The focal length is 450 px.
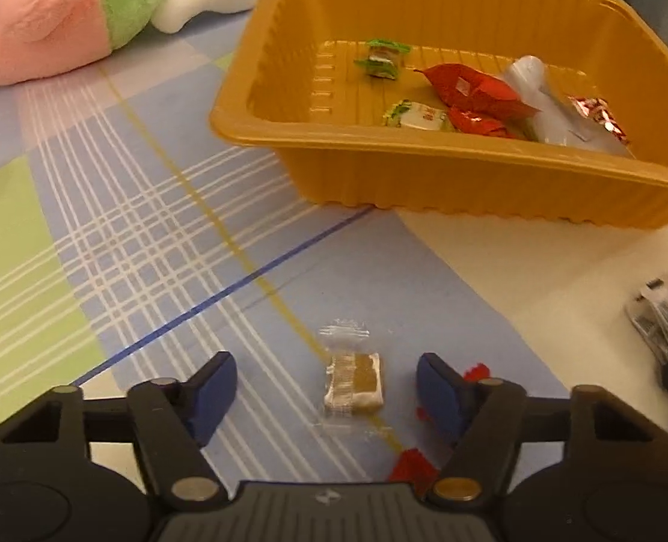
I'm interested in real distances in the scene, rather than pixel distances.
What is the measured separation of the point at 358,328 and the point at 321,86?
165 mm

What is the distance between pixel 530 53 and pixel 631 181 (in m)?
0.20

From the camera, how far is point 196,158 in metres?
0.24

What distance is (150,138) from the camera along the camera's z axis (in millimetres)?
247

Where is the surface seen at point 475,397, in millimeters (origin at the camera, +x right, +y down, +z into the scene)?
(35, 31, 104)

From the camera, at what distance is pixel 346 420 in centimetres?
16.3

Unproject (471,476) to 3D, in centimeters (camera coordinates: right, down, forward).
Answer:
(2.2, 3.3, 6.5)

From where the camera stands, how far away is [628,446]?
0.07 metres

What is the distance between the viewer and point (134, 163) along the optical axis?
23.6 cm

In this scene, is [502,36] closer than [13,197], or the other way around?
[13,197]

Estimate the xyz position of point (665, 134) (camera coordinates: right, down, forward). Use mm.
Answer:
(215, -86, 222)

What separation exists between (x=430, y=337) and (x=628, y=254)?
128 millimetres

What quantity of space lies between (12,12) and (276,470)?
11.84 inches

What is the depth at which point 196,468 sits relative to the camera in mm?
67

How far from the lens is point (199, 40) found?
31.7 centimetres

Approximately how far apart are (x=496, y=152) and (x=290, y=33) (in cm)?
14.6

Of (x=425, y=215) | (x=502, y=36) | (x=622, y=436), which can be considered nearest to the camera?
(x=622, y=436)

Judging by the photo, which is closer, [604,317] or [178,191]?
[604,317]

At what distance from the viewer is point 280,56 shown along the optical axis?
205mm

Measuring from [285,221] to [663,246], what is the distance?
0.22 m

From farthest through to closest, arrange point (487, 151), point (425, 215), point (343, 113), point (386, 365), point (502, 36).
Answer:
point (502, 36), point (343, 113), point (425, 215), point (386, 365), point (487, 151)

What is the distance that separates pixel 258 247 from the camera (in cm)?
20.5

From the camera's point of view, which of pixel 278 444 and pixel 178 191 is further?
pixel 178 191
